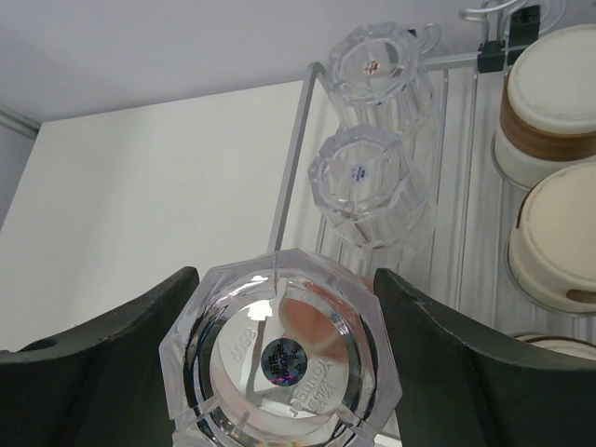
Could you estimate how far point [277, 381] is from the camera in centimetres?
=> 10.9 centimetres.
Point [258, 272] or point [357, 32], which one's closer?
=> Point [258, 272].
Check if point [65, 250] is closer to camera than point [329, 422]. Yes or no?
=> No.
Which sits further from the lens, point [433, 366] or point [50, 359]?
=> Point [433, 366].
